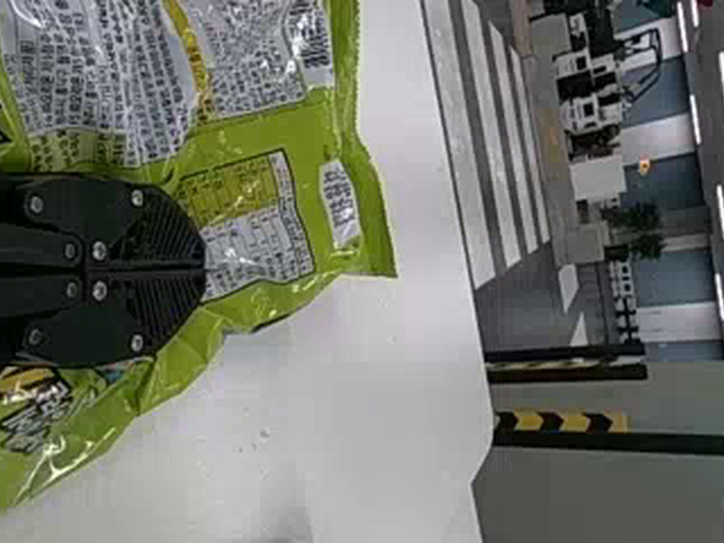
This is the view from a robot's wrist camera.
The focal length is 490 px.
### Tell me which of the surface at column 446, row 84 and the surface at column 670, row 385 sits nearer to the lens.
surface at column 670, row 385

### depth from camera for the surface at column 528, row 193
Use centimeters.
413

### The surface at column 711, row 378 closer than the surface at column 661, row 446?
No.

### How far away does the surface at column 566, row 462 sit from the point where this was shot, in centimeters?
219

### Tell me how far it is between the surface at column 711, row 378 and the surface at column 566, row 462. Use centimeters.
73

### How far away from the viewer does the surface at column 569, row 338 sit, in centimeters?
483

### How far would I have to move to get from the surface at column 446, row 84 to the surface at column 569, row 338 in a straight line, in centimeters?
308

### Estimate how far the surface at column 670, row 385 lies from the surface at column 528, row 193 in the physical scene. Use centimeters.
226

